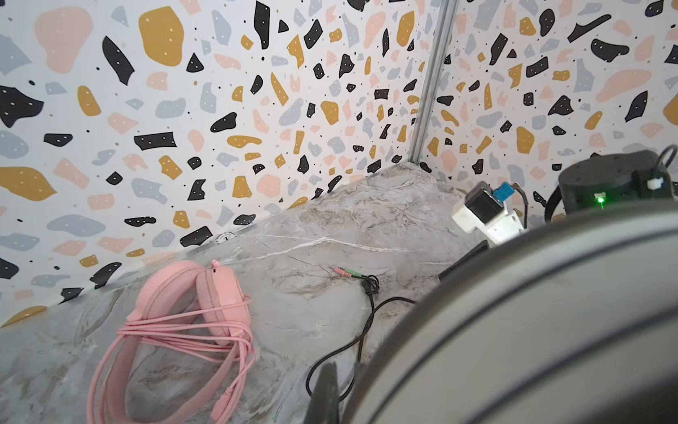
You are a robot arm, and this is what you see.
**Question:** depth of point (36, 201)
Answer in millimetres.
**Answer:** 392 millimetres

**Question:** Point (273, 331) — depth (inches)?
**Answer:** 16.8 inches

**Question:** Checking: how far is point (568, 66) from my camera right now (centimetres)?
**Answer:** 55.8 centimetres

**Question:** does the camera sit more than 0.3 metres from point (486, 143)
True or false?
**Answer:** True

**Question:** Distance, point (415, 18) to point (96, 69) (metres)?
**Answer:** 0.619 metres

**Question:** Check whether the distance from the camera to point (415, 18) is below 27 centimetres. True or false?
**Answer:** False

